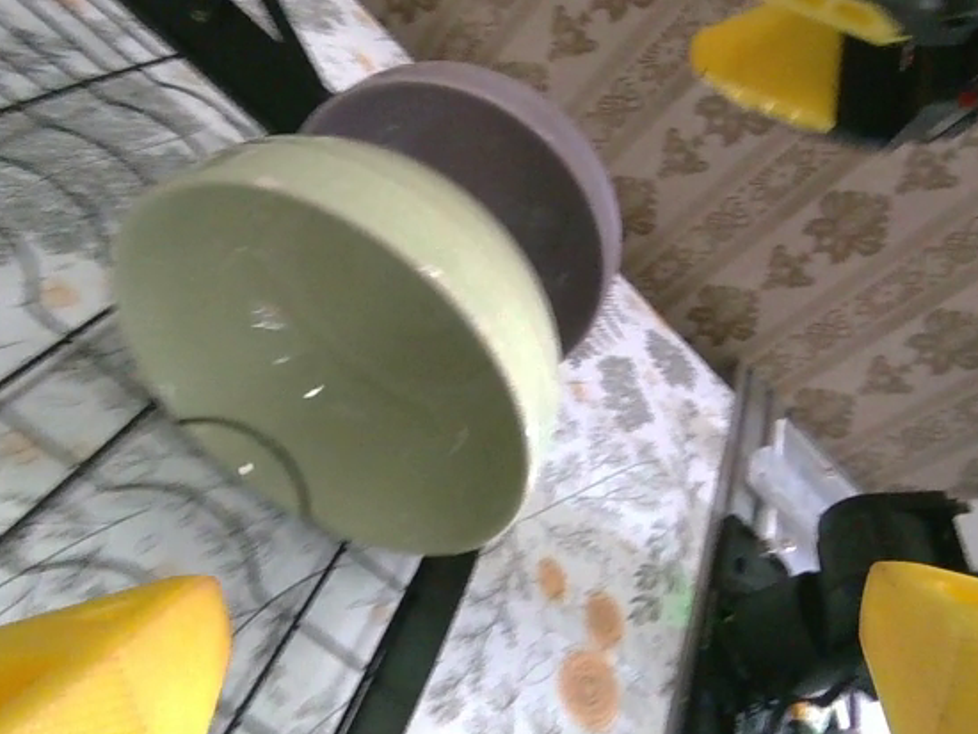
Forward distance along the tool axis, fingertips to the dish rack at 9,91? Tell me briefly. Answer: Looks like 26.5 cm.
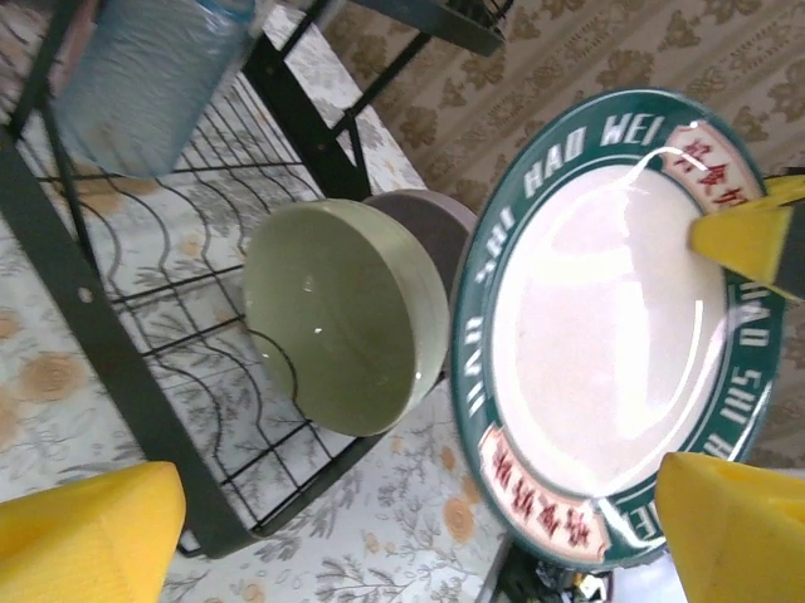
Forward distance along the tool axis, fingertips to the cream-green bowl at 347,313? Tell me briefly. Answer: Looks like 24.6 cm.
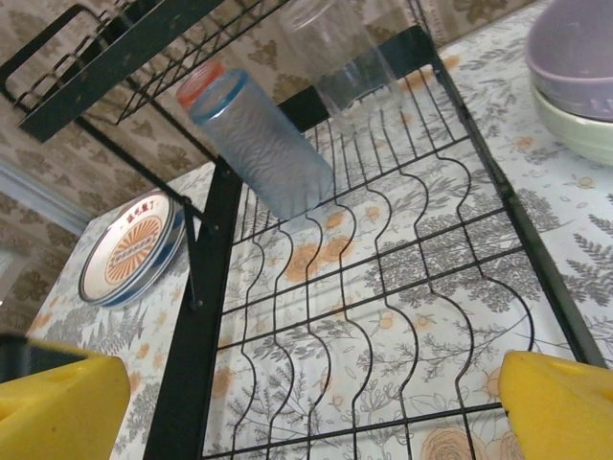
Forward distance along the tool axis, fingertips to the cream-green bowl at 586,136? Tell me briefly. Answer: Looks like 16.3 cm.
